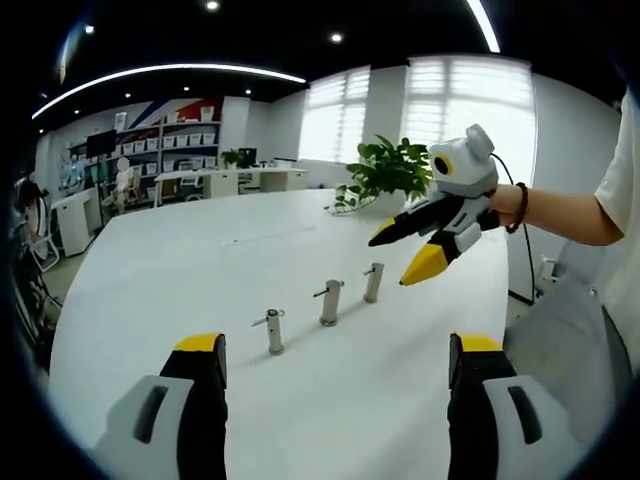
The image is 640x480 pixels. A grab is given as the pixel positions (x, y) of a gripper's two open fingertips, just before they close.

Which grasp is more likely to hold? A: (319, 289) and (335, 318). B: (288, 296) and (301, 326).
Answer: A

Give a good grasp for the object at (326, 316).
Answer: [[308, 295], [351, 312]]

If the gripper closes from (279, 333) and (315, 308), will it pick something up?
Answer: No

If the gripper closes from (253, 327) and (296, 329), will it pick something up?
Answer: Yes

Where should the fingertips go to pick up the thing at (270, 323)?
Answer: [[251, 345], [294, 319]]

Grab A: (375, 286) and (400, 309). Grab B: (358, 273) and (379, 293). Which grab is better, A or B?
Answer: B

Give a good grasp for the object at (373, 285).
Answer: [[359, 276], [384, 290]]

